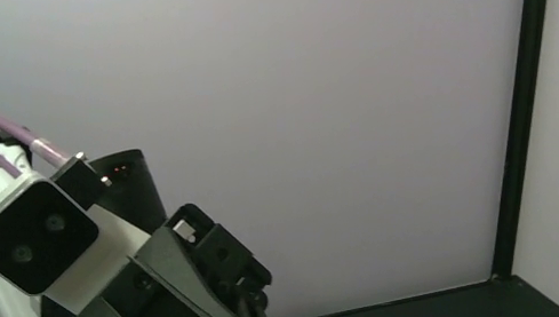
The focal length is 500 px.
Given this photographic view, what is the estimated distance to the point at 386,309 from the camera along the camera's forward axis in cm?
86.6

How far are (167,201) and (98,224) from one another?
21.30 inches

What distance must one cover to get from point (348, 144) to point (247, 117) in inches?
7.12

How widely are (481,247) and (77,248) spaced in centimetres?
90.4

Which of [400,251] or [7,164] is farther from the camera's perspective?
[400,251]

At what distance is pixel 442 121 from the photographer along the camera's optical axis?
872 mm

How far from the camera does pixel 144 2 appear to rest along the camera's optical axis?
0.686 metres

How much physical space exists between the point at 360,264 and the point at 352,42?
0.399 m

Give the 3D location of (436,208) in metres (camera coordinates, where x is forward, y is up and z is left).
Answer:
(0.920, -0.094, -0.295)

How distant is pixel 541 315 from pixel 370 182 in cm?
37.1

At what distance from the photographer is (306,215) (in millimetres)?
850

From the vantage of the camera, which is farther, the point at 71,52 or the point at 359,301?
the point at 359,301

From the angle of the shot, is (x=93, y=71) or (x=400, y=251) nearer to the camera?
(x=93, y=71)

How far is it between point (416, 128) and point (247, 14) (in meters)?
0.358

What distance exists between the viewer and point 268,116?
78.2cm

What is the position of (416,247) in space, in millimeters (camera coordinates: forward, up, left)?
(930, -168, -260)

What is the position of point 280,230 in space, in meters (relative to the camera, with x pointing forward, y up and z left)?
(0.845, -0.121, -0.004)

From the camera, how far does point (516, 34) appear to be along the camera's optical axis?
0.862 metres

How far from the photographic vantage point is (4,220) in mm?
215

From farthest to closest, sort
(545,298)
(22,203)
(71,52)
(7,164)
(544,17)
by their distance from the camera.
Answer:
(545,298) > (544,17) > (71,52) > (7,164) > (22,203)

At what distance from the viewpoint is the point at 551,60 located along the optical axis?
82.0 cm

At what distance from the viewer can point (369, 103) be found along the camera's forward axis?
0.823 metres

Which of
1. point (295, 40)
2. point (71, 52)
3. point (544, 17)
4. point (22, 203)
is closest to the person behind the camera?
point (22, 203)
